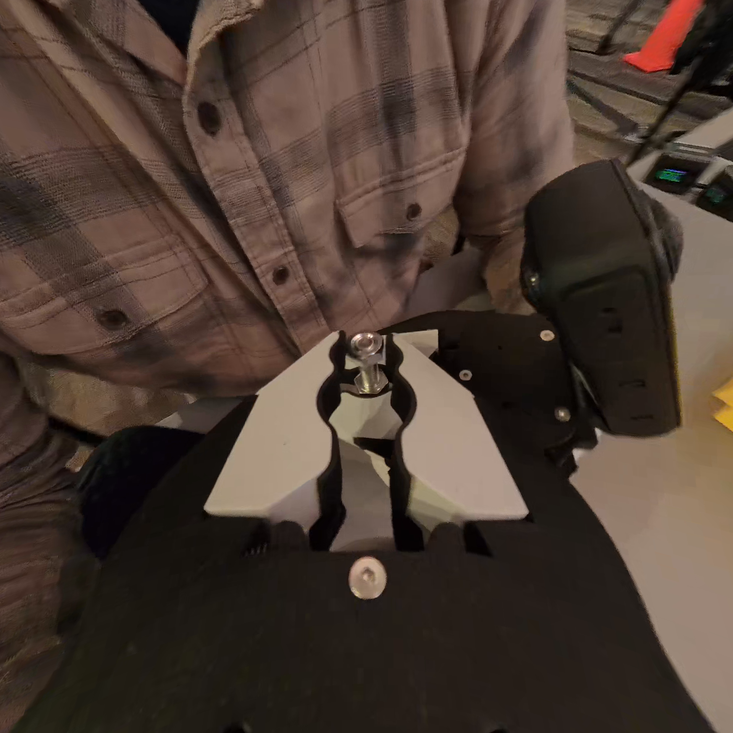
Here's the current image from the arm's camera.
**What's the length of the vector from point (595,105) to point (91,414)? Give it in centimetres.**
about 346.8 centimetres

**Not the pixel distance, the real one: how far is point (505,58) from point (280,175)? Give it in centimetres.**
about 18.1 centimetres

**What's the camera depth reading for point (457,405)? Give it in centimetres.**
about 9.1 centimetres

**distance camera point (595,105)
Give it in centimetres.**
about 215.2 centimetres

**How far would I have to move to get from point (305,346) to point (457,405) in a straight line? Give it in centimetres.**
about 20.1 centimetres

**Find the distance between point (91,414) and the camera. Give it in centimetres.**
about 116.9 centimetres

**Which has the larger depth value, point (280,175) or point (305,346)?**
point (305,346)

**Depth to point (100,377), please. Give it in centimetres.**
about 22.1 centimetres

